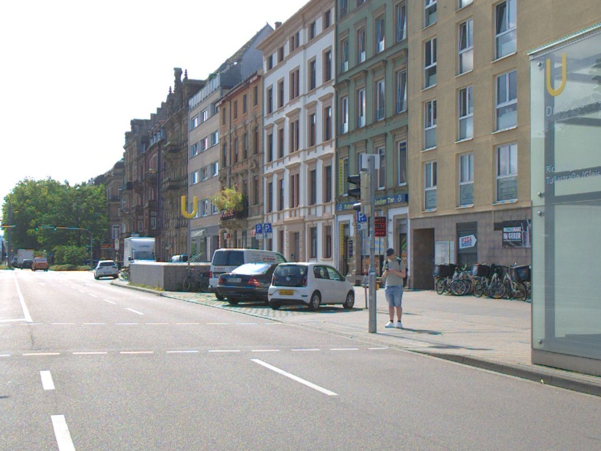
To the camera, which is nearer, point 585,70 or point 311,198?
point 585,70

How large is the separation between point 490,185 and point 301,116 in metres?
22.7

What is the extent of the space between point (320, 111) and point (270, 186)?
11.5 m

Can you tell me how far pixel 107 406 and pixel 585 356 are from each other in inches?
243

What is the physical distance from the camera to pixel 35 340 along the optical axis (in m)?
13.6

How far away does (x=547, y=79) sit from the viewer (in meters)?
11.1

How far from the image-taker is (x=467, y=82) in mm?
34105

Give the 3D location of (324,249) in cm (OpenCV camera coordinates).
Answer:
(147, 144, 4972)

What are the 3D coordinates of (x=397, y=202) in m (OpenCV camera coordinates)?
(4.89, -1.10, 39.98)

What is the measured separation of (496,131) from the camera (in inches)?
1270

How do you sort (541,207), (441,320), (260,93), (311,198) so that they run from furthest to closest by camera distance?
1. (260,93)
2. (311,198)
3. (441,320)
4. (541,207)

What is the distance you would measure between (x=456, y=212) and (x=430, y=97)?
5.68m

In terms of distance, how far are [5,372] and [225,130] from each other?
62.4m

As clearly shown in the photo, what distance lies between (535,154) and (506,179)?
20838 millimetres

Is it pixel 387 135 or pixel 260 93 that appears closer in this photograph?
pixel 387 135

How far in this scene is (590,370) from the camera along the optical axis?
1025 cm

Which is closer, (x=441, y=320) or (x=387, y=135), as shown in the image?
(x=441, y=320)

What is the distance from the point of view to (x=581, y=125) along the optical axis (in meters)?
10.5

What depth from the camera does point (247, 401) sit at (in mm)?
8354

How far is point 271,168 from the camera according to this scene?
5989 centimetres

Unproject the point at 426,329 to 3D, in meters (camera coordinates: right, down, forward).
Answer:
(2.80, 2.20, 17.55)

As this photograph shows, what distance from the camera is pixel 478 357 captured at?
39.1 ft

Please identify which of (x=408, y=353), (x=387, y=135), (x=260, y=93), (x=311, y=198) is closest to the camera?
(x=408, y=353)
